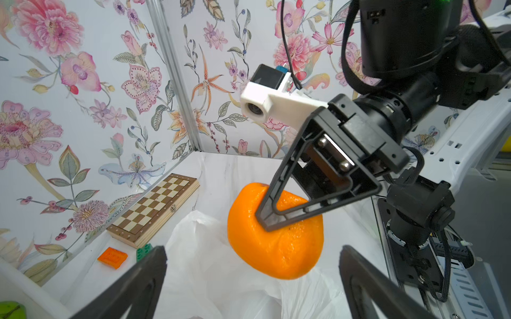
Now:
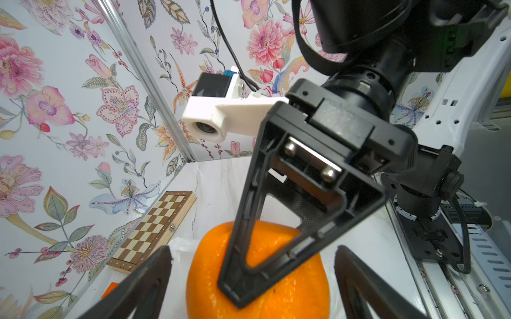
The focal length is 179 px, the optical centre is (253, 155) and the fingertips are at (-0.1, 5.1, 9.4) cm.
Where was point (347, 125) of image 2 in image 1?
[366, 136]
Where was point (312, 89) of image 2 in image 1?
[348, 104]
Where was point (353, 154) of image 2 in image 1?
[365, 157]
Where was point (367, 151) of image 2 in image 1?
[376, 158]
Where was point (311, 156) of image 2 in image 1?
[336, 151]
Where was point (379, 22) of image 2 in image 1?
[416, 61]
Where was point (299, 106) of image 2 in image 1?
[335, 114]
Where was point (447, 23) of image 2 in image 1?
[469, 70]
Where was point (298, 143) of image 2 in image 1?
[329, 139]
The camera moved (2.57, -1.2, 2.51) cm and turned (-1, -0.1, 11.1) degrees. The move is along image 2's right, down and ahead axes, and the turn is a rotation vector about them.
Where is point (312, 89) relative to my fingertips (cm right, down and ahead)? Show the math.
Same point in image 1: (348, 104)
Lens distortion: small
Without the rotation = (348, 104) rotated by (1, 0.1, -11.1) degrees = (337, 83)
Parallax in x = 337 - 312 = 25 px
Pixels from centre = 337 - 253 = 84 px
Depth = (focal length × move right - pixels from centre × move ahead) / parallax = (179 × 2.57 - 84 × 2.51) / 25 = (460.03 - 210.84) / 25 = 249.19 / 25 = 10.0 cm
Right of the camera ≈ 3.3 cm
Down from the camera ≈ -3.4 cm
From the fingertips = (right, down, depth) - fingertips = (3.3, -3.4, 10.0) - (-0.1, 5.1, 9.4) = (3.4, -8.5, 0.6) cm
Would the fingertips close on that exact spot? no
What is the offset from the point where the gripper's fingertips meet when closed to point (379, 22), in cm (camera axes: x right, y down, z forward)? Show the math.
Same point in image 1: (416, 61)
Lens distortion: small, but non-square pixels can throw off triangulation
Depth ≈ 10.9 cm
Right of the camera ≈ 7.7 cm
Down from the camera ≈ -7.5 cm
From the fingertips = (right, down, depth) - fingertips = (7.7, -7.5, 10.9) - (-0.1, 5.1, 9.4) = (7.8, -12.6, 1.5) cm
Would the fingertips close on that exact spot? no
